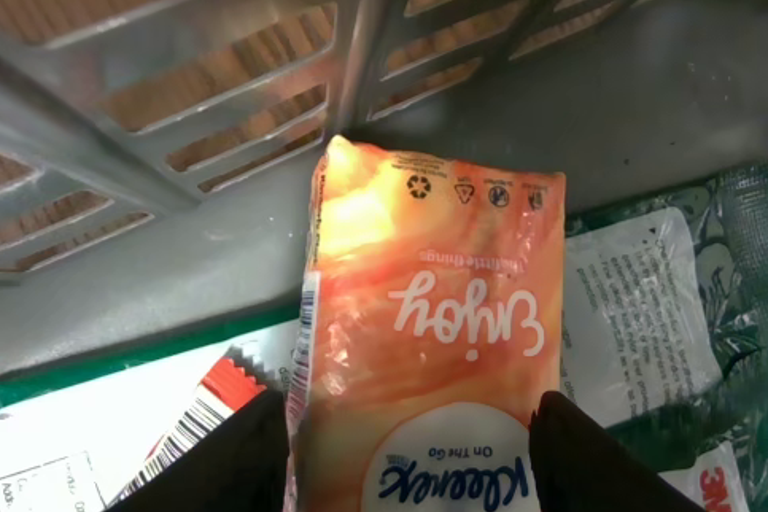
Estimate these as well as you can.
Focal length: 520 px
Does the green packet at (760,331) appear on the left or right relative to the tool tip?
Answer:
right
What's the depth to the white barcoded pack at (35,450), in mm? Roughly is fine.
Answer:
approximately 104 mm
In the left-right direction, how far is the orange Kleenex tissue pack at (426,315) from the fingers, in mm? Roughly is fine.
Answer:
5 mm right
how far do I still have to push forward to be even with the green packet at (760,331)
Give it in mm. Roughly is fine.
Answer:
approximately 54 mm
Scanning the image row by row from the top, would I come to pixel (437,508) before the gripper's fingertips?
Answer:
no
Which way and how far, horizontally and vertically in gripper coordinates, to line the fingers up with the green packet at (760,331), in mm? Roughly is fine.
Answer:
107 mm right and 20 mm down
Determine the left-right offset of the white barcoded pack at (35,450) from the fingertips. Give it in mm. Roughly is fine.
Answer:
74 mm left
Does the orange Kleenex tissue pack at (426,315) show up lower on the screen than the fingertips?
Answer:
no
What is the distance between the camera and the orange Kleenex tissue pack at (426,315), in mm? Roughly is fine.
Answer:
approximately 92 mm
